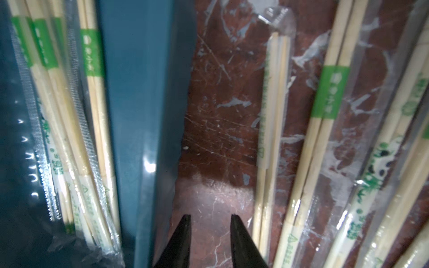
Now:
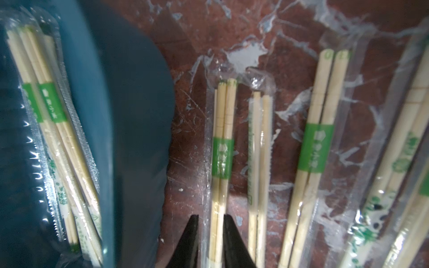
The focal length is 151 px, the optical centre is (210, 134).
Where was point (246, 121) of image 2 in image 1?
[262, 67]
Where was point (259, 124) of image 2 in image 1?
[277, 66]
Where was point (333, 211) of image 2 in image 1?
[340, 163]
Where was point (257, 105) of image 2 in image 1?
[276, 45]
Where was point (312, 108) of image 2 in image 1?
[330, 50]
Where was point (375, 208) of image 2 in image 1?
[382, 154]
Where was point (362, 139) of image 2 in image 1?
[374, 86]
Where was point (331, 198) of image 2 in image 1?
[340, 150]
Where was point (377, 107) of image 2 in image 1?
[390, 52]
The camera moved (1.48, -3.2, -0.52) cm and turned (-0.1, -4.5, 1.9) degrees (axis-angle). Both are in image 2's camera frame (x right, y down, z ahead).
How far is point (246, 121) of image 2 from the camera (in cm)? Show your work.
Match in image 1: (262, 67)
Lens distortion: small, but non-square pixels can throw off triangulation
Depth by eye ≈ 9.6 cm
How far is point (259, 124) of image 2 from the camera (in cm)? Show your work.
Match in image 1: (277, 66)
Lens distortion: small, but non-square pixels can throw off triangulation
Depth by eye ≈ 8.9 cm
